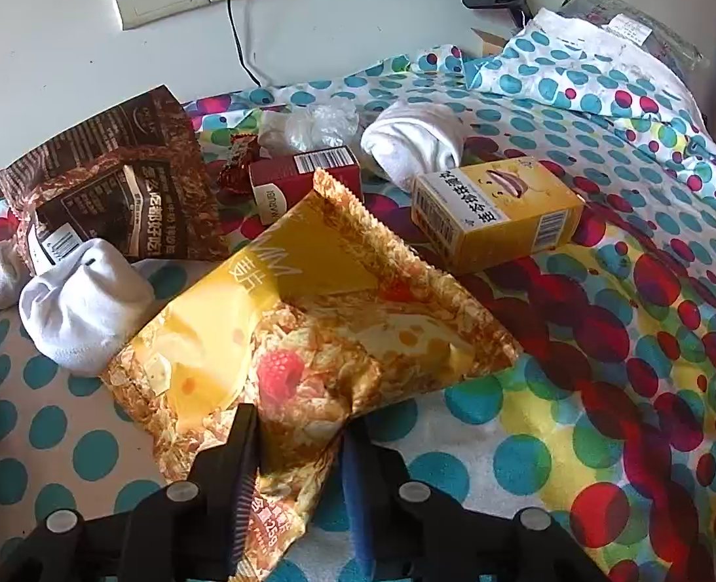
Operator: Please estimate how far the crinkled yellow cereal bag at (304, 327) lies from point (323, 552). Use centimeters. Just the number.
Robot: 7.8
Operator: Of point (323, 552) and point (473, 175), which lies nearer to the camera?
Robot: point (323, 552)
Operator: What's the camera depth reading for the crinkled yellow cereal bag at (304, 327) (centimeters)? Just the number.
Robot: 10.8
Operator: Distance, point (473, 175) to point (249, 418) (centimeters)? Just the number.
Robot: 17.0
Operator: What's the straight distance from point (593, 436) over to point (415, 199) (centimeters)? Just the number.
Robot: 14.7
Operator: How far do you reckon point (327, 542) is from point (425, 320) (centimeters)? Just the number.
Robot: 8.1
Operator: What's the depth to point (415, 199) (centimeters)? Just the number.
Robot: 21.4
